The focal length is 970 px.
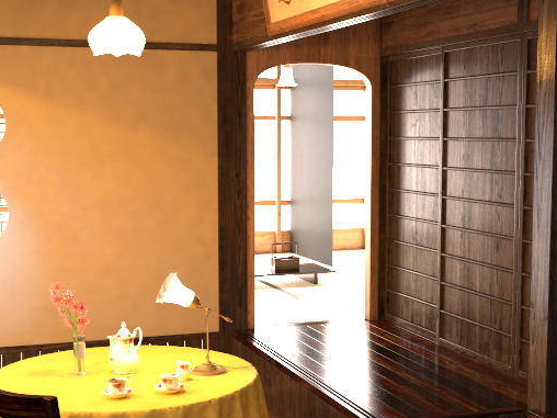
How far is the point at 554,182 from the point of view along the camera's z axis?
3301 millimetres

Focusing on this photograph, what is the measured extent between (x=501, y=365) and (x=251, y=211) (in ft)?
7.18

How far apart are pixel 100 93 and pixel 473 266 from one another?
108 inches

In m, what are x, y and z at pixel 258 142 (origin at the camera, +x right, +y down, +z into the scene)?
(-0.33, -1.08, 15.83)

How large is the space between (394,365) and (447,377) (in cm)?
41

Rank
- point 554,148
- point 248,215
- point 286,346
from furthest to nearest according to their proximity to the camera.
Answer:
1. point 248,215
2. point 286,346
3. point 554,148

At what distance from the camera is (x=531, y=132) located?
5.48 m

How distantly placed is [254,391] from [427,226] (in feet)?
8.46

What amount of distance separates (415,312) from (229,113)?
195 cm

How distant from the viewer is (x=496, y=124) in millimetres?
5830

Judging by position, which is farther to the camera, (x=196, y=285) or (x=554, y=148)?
(x=196, y=285)

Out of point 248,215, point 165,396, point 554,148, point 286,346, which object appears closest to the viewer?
point 554,148

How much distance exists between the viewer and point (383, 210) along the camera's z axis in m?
7.38

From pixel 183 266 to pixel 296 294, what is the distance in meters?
1.96

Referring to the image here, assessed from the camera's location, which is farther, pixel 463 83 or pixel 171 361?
pixel 463 83

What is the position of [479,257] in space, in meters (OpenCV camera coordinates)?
(1.26, 0.30, 6.04)

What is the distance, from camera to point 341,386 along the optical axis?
18.0 ft

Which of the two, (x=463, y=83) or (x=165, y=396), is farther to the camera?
(x=463, y=83)

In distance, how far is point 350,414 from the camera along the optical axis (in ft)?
16.5

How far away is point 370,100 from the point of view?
24.0 feet

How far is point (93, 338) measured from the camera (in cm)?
674

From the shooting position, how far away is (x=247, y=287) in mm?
7082

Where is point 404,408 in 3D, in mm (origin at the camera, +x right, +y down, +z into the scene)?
(657, 1044, 5046)
